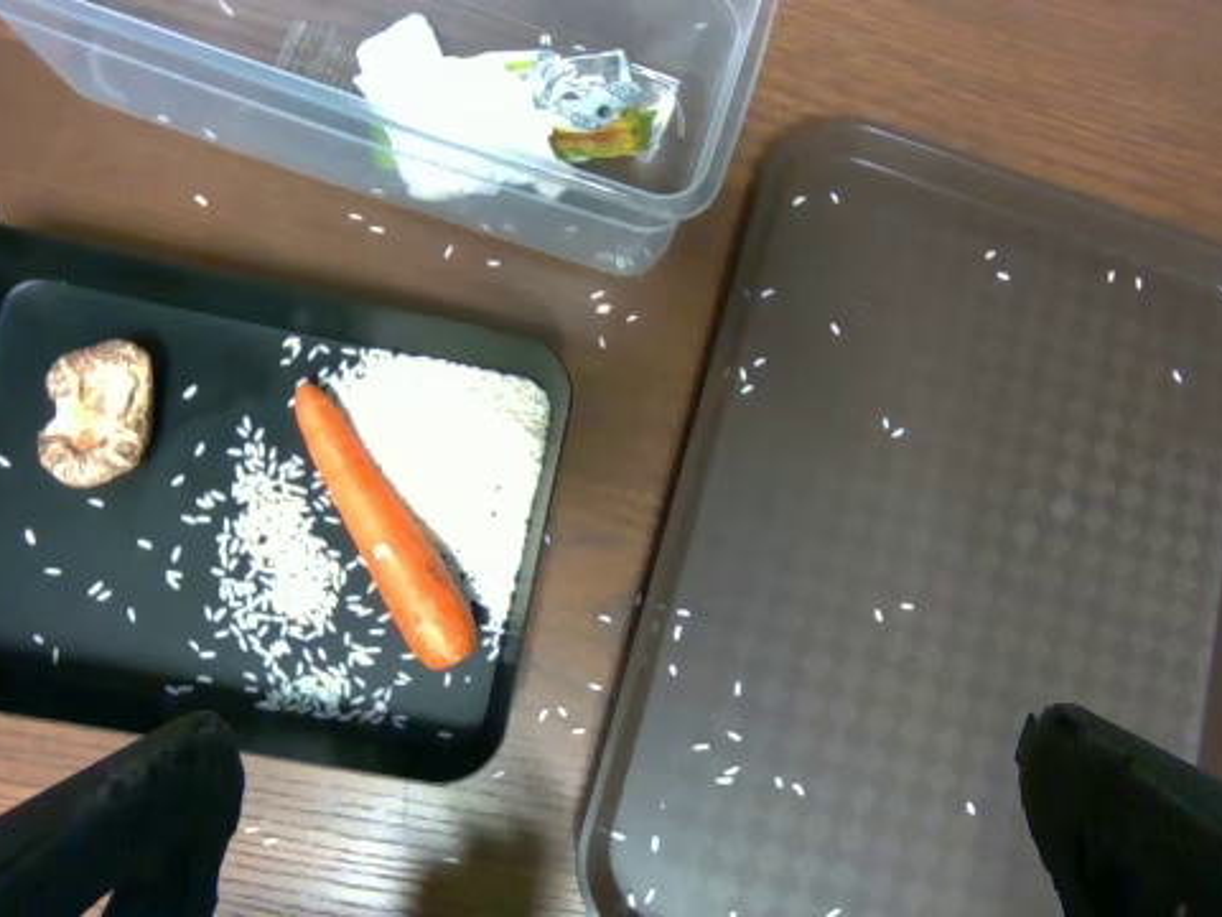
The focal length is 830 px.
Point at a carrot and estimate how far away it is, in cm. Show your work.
Position in the image: (408, 569)
Endpoints: (314, 386), (457, 662)
Span in the image = √((457 − 314)² + (662 − 386)²) = 311 px
Actual span ≈ 13.8 cm
Distance from the camera = focal length × actual span / span in the image = 830 × 13.8 / 311 = 36.8 cm
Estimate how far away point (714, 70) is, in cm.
39.1
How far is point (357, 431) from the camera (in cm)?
37.3
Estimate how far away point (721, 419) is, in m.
0.399
